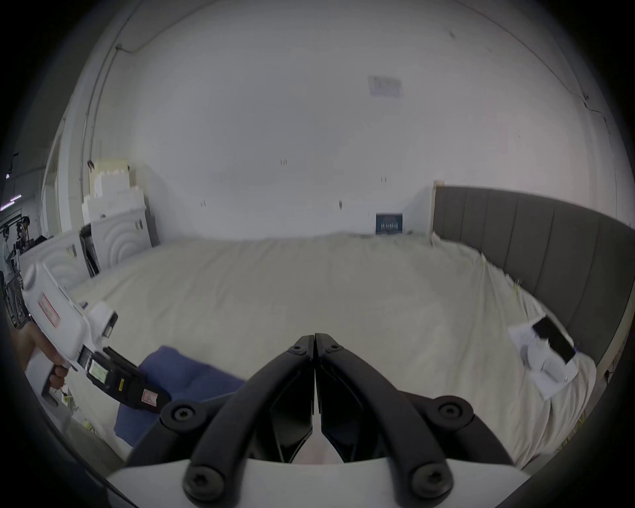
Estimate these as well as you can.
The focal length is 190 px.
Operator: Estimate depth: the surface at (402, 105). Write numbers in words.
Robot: Eighty-seven centimetres
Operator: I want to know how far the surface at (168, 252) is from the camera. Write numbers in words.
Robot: Ninety-three centimetres
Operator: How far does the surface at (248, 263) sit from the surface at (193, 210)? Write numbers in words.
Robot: Ninety centimetres
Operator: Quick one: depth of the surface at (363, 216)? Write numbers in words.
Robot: One hundred fifteen centimetres
